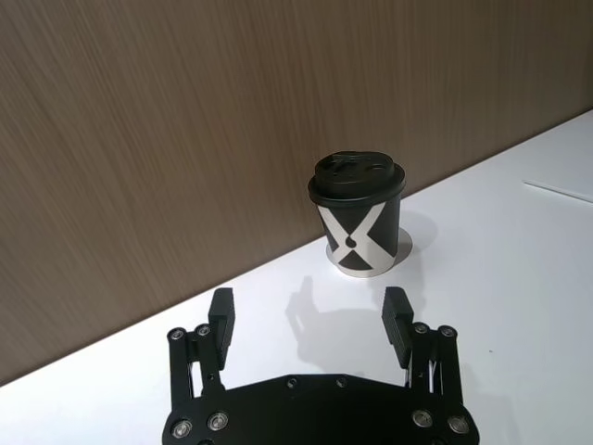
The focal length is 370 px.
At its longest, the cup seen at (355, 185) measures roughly 12 centimetres.
